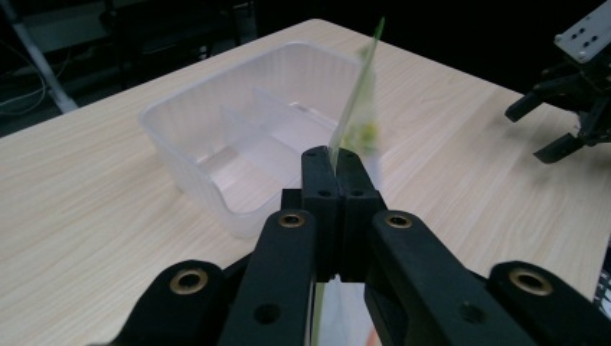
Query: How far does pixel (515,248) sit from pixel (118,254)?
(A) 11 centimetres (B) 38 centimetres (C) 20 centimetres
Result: B
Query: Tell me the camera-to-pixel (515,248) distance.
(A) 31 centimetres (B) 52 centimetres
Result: A
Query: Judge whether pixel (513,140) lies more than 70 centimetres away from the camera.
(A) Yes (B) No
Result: B
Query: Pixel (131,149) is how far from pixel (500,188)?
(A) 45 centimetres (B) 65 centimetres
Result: A
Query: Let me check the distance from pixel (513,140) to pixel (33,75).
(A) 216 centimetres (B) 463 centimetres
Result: A
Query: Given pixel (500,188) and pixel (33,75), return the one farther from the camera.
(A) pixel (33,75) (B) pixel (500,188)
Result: A
